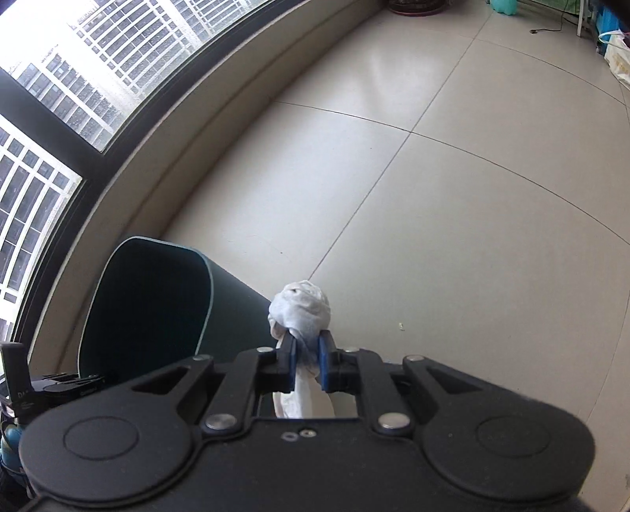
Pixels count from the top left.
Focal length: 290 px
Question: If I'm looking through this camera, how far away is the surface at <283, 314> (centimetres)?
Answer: 13.1 cm

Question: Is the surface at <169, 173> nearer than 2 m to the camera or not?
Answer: yes

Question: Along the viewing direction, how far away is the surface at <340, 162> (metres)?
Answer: 0.639 m

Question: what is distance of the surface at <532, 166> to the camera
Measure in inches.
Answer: 18.5 in

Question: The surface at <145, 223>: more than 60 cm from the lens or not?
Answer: yes

